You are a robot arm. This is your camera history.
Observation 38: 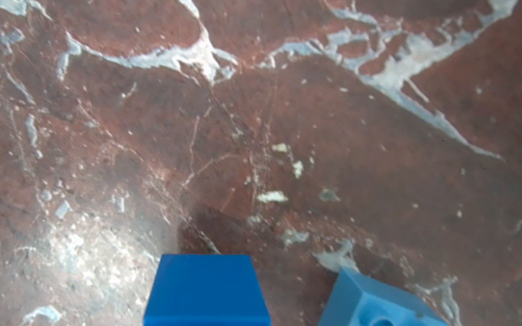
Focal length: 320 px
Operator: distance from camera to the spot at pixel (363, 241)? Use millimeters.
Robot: Roughly 134 millimetres.
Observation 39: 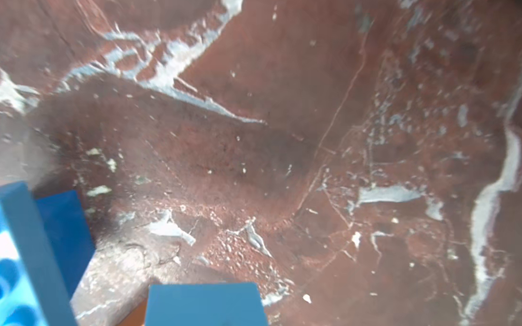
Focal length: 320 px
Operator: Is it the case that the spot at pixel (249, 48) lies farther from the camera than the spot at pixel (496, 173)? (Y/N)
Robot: N.
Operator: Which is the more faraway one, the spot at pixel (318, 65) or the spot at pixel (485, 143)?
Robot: The spot at pixel (485, 143).
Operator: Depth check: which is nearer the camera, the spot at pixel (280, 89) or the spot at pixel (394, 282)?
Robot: The spot at pixel (280, 89).
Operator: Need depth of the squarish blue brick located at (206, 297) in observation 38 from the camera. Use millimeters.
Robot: Roughly 85 millimetres.
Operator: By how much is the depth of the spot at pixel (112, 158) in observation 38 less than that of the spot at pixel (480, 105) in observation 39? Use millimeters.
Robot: 65 millimetres.
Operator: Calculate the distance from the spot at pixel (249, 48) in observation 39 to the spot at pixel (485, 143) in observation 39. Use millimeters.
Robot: Roughly 130 millimetres.
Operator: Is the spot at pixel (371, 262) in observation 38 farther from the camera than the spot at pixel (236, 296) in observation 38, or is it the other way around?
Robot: The spot at pixel (371, 262) in observation 38.
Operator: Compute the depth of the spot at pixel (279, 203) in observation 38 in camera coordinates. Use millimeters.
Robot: Roughly 127 millimetres.
